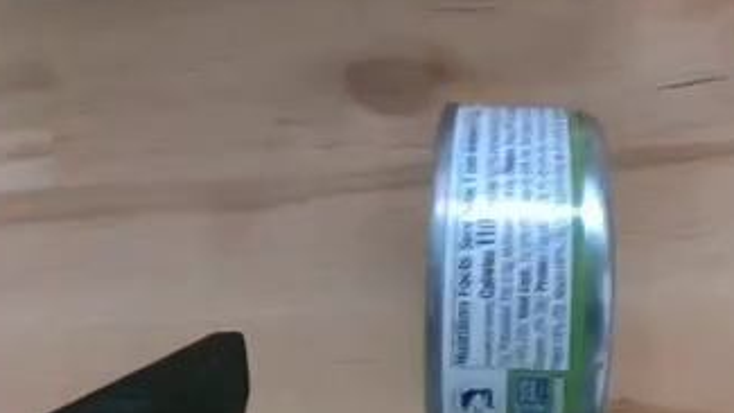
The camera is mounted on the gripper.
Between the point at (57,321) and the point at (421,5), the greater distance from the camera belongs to the point at (57,321).
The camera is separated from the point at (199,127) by 23.0 cm.
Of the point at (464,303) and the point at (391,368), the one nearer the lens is the point at (464,303).
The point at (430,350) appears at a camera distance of 13.6 cm.
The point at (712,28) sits 19.6 cm from the camera.
